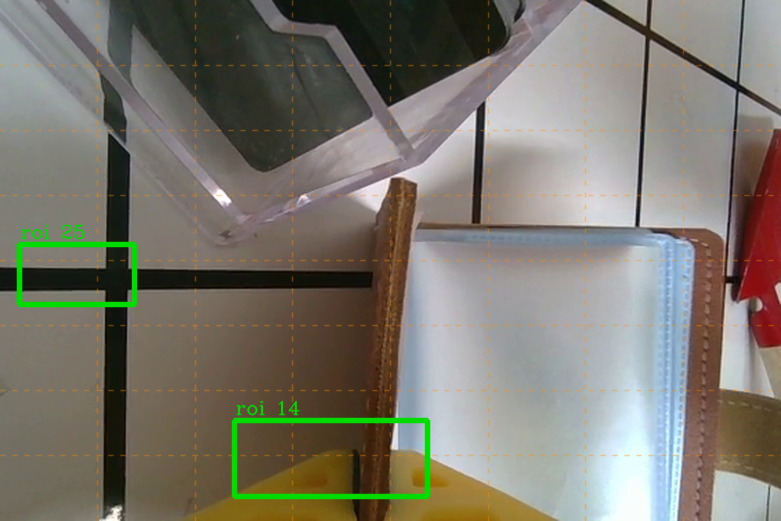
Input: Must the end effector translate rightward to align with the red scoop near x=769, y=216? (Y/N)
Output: Y
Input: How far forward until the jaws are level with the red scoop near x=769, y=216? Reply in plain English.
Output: Estimated 204mm.
